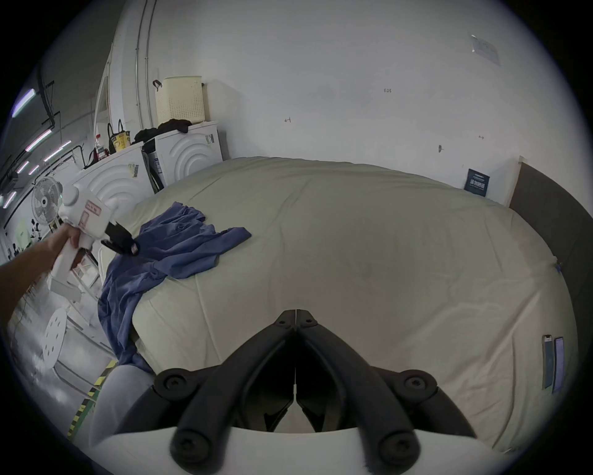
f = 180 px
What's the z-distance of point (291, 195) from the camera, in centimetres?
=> 56.2cm
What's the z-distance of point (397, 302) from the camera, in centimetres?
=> 23.6cm
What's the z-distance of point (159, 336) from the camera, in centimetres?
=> 19.6cm
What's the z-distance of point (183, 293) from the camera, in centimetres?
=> 27.0cm
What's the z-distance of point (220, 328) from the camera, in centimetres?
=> 22.1cm
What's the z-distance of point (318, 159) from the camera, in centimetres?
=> 110.9cm
